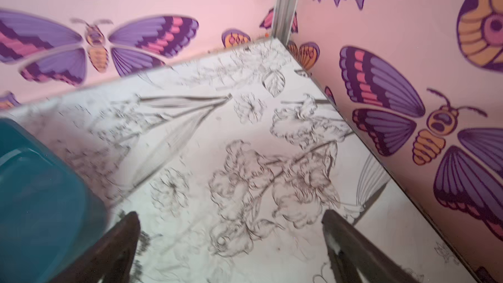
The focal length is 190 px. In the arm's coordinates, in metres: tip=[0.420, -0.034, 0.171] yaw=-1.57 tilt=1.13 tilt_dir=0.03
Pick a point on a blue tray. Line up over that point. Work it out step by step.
Blue tray: at (25, 197)
Where the gripper would land: (240, 252)
Gap right in the picture ≈ -0.299 m
Gap up in the picture ≈ 0.055 m
Picture right, in the arm's axes = (cos(yaw), sin(yaw)) = (cos(-1.57), sin(-1.57)) = (0.001, -1.000)
Picture up, in the arm's axes = (-sin(yaw), cos(yaw)) = (1.000, 0.001)
Move = gap right × picture right + gap up × picture up = -0.299 × (0.001, -1.000) + 0.055 × (1.000, 0.001) = (0.055, 0.299) m
Target = tip + move = (0.420, -0.034) + (0.055, 0.299) = (0.475, 0.265) m
Distance to move = √(0.055² + 0.299²) = 0.304 m
Lined up already (within 0.02 m)? 0.304 ≥ 0.02, so no
